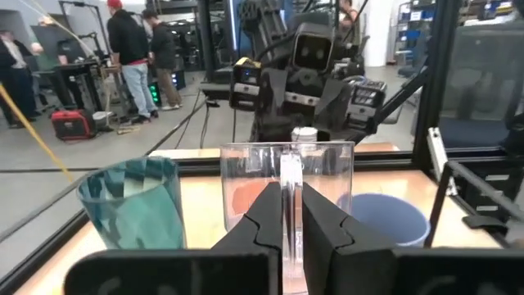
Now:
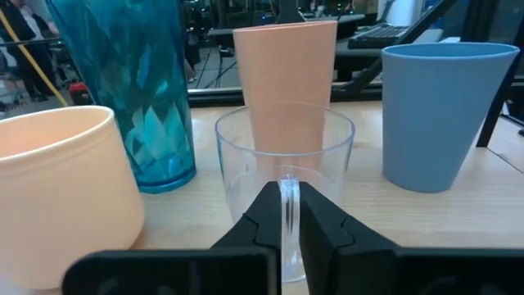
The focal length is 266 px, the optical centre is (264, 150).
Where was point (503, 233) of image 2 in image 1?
out of view
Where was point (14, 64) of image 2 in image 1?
out of view
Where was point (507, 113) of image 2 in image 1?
[455, 193]
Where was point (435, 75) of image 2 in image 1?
hidden
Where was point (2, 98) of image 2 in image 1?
out of view
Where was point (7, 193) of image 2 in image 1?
out of view
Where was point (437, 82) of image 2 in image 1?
hidden
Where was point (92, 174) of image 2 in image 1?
out of view
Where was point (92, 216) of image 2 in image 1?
out of view
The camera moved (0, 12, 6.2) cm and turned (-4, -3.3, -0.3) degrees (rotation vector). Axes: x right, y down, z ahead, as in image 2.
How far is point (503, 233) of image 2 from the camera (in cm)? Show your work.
In image 1: out of view, so can't triangulate
Depth ≈ 17.7 cm
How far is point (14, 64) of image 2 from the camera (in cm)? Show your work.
In image 1: out of view, so can't triangulate
Depth ≈ 419.9 cm
